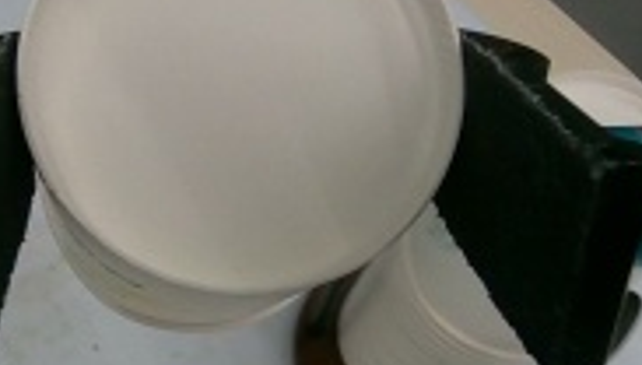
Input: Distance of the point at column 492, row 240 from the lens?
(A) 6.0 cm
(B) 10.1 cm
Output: (B) 10.1 cm
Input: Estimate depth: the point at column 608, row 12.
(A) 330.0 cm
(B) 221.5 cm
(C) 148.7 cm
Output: (C) 148.7 cm
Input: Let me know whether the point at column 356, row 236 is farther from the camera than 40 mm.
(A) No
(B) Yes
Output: (B) Yes
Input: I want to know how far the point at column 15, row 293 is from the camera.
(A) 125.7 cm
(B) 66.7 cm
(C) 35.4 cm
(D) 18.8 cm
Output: (C) 35.4 cm
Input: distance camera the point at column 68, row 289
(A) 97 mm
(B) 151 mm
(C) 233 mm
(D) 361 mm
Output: (D) 361 mm
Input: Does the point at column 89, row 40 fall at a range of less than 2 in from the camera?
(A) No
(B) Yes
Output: (A) No
